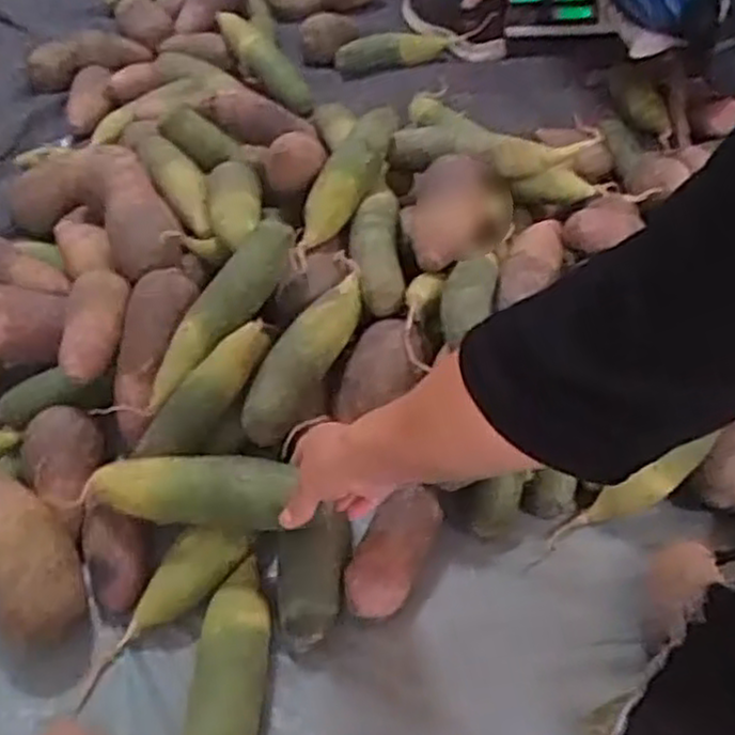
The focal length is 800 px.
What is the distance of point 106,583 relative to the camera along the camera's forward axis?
0.691 meters

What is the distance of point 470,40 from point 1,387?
99.8 cm

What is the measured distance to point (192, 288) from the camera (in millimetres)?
819

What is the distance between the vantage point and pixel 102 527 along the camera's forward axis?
69.7cm

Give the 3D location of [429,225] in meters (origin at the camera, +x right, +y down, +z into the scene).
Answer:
(0.065, -0.149, 0.850)

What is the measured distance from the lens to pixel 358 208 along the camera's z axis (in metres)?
0.889

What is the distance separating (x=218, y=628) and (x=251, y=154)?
2.100 feet

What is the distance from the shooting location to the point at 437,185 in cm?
84.8

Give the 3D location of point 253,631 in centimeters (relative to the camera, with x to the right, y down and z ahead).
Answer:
(-9.4, 21.7, 65.5)

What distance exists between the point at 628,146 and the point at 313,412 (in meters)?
0.748

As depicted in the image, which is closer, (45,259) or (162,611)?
(162,611)

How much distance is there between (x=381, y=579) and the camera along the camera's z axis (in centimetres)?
68.3

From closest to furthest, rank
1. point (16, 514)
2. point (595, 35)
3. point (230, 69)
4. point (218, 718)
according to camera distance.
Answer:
point (218, 718)
point (16, 514)
point (230, 69)
point (595, 35)

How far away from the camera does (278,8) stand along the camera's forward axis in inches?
59.22

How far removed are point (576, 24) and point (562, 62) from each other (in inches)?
4.44

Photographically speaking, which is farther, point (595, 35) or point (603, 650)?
point (595, 35)

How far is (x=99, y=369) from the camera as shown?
30.37 inches

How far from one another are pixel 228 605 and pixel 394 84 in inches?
39.68

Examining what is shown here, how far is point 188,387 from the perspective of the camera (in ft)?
2.392

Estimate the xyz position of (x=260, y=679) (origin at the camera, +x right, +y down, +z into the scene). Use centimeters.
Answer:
(-8.7, 25.1, 64.0)

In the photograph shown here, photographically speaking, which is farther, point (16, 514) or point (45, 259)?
point (45, 259)

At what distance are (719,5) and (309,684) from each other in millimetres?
903

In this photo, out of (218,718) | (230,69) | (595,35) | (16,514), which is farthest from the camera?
(595,35)
